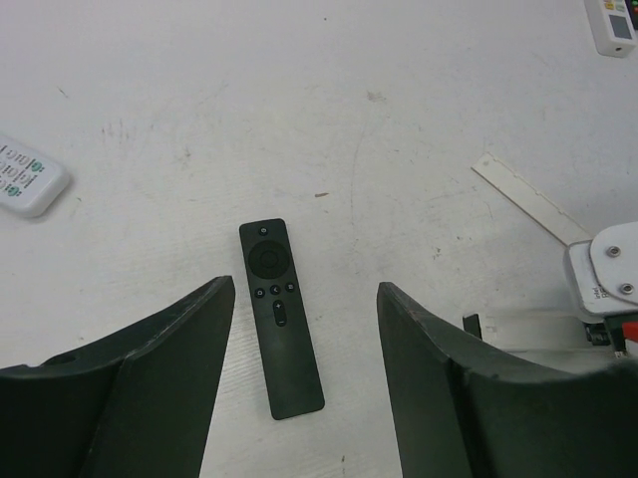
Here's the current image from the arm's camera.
<question>Left/right offset of the white remote control at pixel column 32, row 179 with respect to the end effector?</question>
<answer>9 in left, more or less.</answer>
<question>How far must you still advance to be level with the white remote control at pixel column 32, row 179?</question>
<answer>Still 6 in.</answer>
